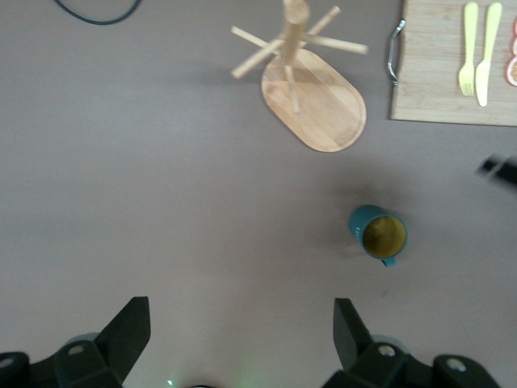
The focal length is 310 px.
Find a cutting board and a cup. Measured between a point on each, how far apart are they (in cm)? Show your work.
Cutting board: pixel (428, 94), depth ≈ 58.0 cm
Cup: pixel (377, 229), depth ≈ 63.0 cm
Gap in the image plane ≈ 26.8 cm
Depth gap = 63.0 − 58.0 = 5.0 cm
Straight-line distance = √(gap in the image plane² + depth gap²) = √(26.8² + 5.0²) = 27.3 cm
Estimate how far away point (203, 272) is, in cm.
66.4
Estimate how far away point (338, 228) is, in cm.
64.2
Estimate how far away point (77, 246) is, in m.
0.662
